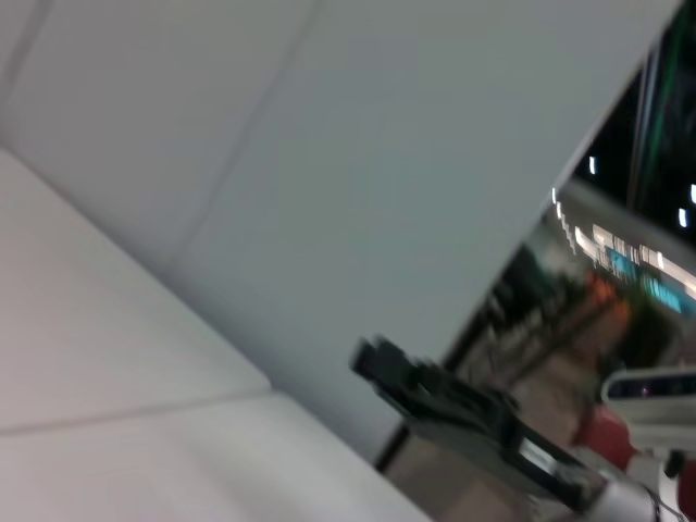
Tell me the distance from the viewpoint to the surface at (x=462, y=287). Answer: 0.759 m
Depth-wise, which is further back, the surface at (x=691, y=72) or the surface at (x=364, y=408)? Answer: the surface at (x=691, y=72)
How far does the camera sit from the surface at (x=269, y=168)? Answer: 0.847 m
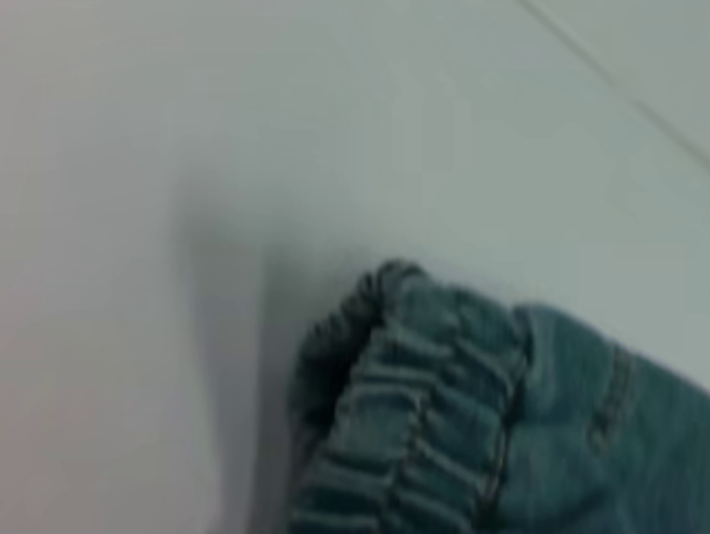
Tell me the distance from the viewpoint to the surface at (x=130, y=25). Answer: 0.269 m
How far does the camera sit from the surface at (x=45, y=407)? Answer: 0.225 m
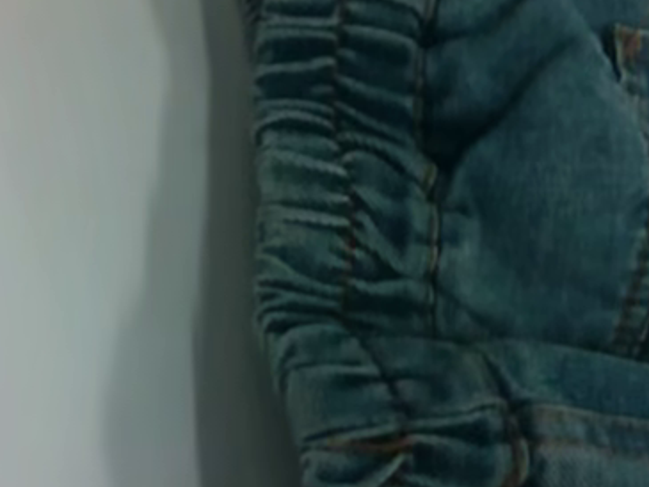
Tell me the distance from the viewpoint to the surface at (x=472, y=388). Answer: 0.209 m
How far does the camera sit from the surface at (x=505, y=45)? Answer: 0.240 m
